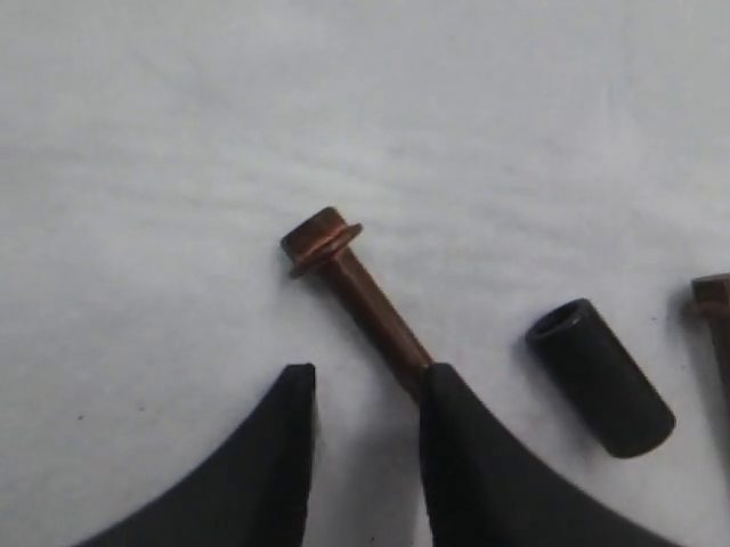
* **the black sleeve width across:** 18 mm
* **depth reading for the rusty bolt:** 122 mm
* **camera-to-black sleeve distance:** 124 mm
